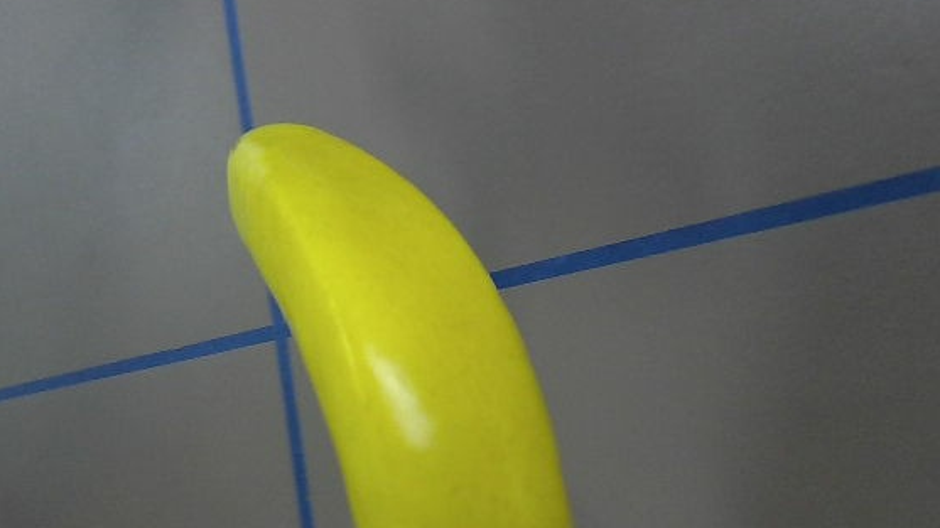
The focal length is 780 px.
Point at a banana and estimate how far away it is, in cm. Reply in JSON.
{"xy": [412, 351], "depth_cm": 13.0}
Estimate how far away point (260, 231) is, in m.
0.169
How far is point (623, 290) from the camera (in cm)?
38.4
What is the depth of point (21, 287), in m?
0.651
